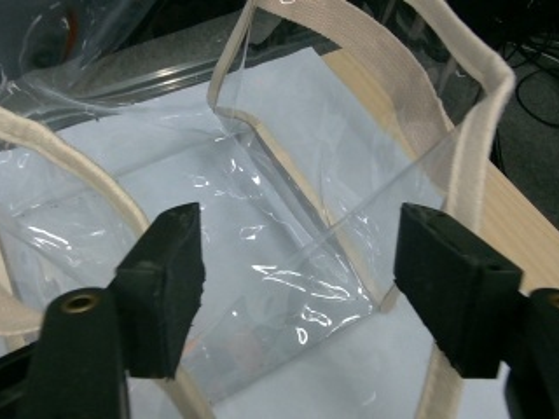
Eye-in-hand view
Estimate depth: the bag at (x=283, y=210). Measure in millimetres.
About 328 mm.
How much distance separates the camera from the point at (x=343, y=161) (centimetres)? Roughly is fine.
About 36 cm.
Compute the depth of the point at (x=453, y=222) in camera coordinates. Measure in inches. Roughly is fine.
About 4 in.
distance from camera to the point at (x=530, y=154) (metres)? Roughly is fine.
About 1.26 m.
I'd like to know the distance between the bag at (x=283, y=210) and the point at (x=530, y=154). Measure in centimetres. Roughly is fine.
About 125 cm.
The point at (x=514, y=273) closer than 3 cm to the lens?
No.
